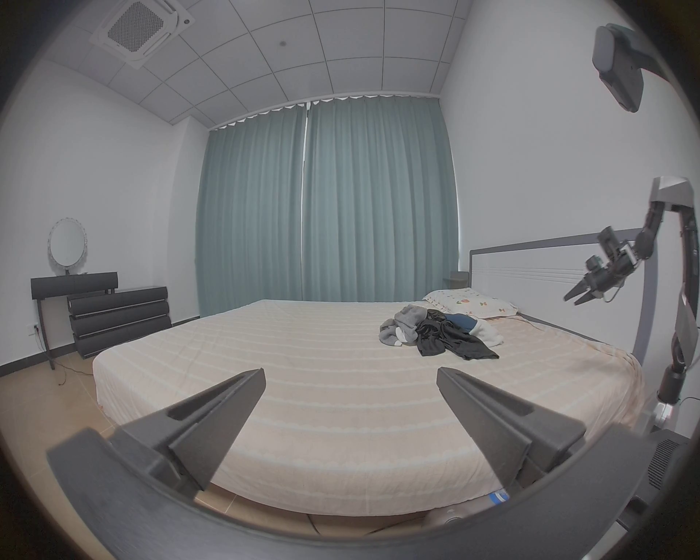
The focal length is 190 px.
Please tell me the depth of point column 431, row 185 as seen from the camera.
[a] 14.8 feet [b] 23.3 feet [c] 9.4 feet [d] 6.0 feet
d
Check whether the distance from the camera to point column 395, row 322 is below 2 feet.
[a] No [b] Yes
a
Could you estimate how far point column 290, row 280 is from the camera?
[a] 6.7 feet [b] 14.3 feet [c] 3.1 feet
a
